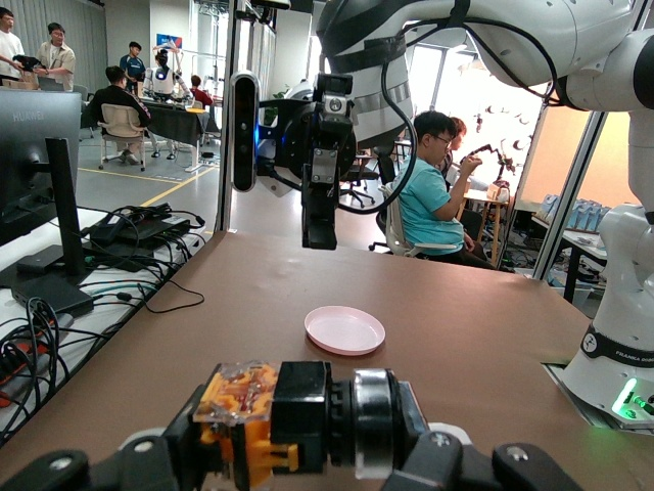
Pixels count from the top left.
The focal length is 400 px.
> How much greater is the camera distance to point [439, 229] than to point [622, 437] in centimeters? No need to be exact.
149 cm
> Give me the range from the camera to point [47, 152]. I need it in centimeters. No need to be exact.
98 cm
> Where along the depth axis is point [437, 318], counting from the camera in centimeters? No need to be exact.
109 cm
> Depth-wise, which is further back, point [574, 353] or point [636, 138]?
point [574, 353]
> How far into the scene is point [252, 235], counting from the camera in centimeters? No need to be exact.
151 cm
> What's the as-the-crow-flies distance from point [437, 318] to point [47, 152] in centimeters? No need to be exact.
110 cm
